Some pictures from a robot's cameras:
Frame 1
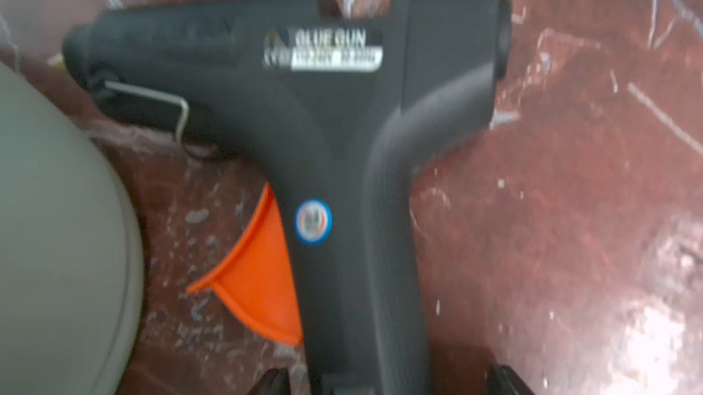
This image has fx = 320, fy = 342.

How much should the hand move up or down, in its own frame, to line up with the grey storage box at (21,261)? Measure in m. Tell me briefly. That's 0.041 m up, gripper frame.
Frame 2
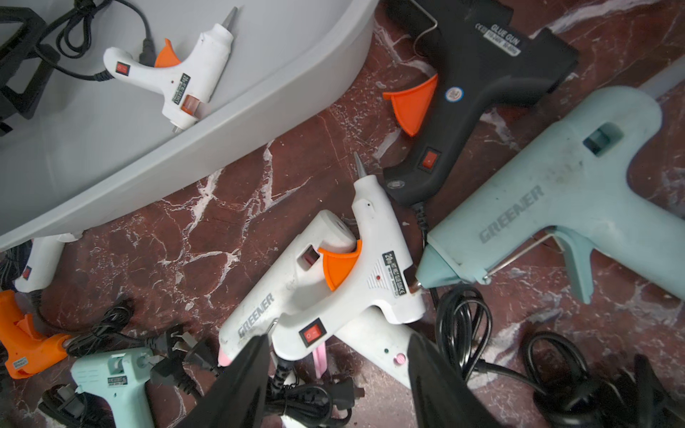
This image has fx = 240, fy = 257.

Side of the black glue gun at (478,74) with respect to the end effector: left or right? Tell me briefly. From what I can see, right.
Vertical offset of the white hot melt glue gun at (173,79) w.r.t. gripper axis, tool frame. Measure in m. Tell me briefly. Approximately 0.090 m up.
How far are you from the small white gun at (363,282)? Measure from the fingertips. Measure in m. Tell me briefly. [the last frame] Around 0.076 m to the small white gun at (363,282).
